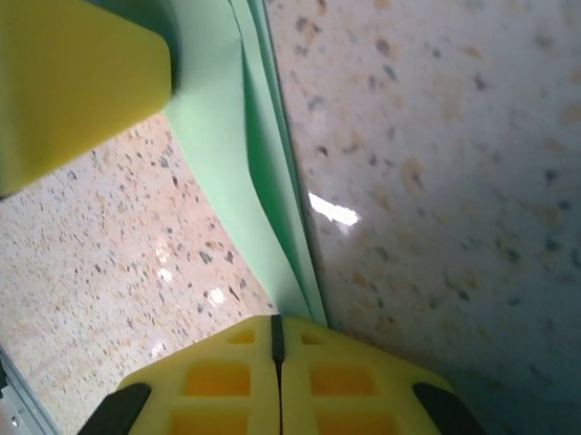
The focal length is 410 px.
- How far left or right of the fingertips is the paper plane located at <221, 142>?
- Left 0.5 inches.
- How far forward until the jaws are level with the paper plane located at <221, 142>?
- 0.6 inches.
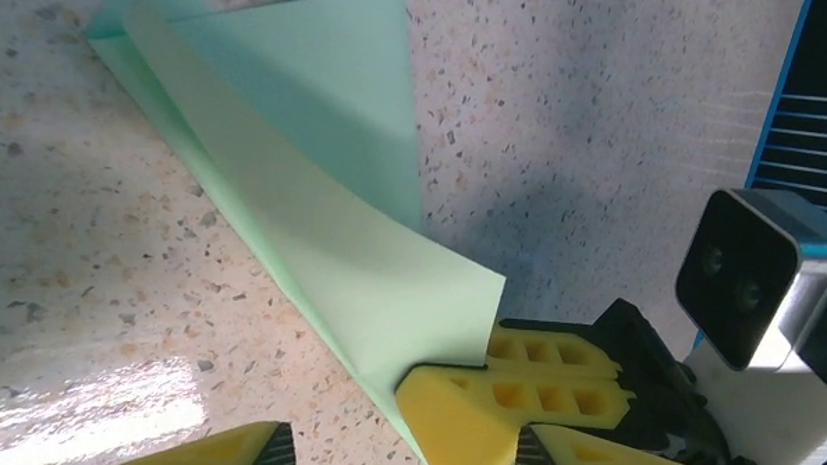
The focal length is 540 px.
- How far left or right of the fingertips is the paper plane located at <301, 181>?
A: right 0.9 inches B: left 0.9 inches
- B
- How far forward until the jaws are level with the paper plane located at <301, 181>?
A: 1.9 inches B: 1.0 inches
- A
